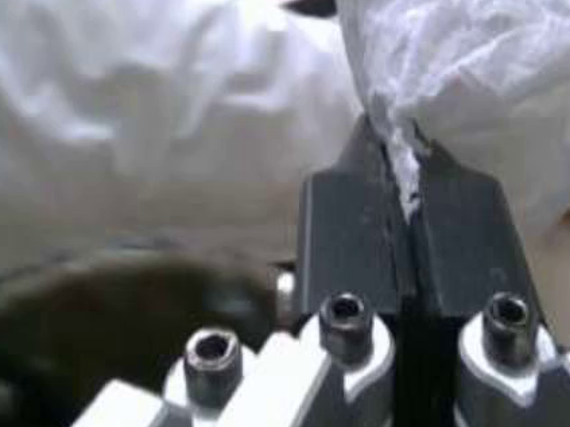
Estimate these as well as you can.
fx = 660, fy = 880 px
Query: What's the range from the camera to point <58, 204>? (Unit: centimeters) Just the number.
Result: 64.7
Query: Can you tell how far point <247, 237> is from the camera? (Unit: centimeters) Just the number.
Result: 76.1
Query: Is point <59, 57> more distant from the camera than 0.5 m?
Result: Yes
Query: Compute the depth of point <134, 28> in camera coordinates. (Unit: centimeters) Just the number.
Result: 65.1
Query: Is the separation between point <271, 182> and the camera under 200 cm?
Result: Yes
